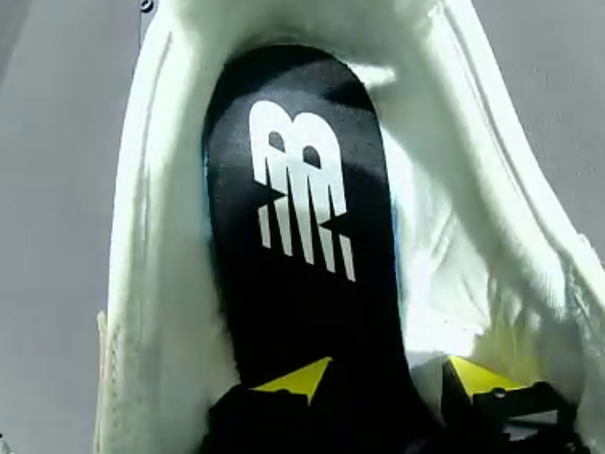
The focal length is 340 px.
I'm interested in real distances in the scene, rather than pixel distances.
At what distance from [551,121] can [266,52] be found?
0.138m

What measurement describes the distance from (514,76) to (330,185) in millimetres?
116

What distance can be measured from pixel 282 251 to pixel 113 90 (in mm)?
146

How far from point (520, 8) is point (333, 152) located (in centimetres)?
15.0

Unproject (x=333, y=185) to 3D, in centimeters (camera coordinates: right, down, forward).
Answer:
(1.0, -1.3, 10.5)

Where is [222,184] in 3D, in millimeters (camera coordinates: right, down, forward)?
(-25, -13, 103)

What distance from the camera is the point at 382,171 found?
105 mm

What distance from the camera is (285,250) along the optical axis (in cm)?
10.6

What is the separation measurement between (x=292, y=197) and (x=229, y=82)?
0.041 metres

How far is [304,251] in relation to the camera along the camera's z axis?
0.106 meters

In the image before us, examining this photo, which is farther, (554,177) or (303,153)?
(554,177)

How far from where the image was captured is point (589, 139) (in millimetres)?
127

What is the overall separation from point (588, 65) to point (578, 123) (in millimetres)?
44

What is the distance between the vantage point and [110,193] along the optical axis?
0.522 feet

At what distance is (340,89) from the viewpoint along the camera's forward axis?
0.334 feet

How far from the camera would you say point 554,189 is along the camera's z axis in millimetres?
130

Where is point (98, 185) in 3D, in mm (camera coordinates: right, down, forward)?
(-112, -22, 161)

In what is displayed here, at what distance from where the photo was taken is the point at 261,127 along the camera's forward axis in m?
0.101

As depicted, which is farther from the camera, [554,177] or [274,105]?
[554,177]

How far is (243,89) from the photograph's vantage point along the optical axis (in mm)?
98

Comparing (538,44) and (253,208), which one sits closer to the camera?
(253,208)
